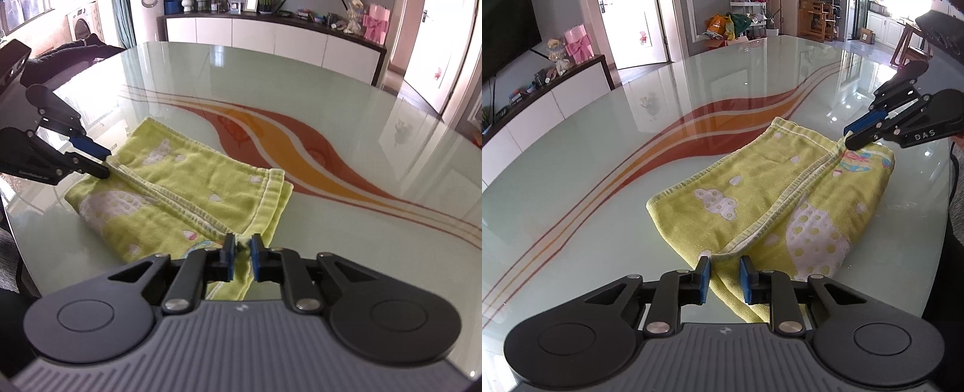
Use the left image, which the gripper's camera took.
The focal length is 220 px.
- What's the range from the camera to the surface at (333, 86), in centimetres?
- 42.6 centimetres
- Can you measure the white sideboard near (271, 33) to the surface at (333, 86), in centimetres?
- 133.2 centimetres
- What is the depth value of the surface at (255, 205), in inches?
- 8.2 inches
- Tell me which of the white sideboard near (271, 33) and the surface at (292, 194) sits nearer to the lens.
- the surface at (292, 194)
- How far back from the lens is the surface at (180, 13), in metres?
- 1.614 metres
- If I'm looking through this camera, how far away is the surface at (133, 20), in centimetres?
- 172.8 centimetres
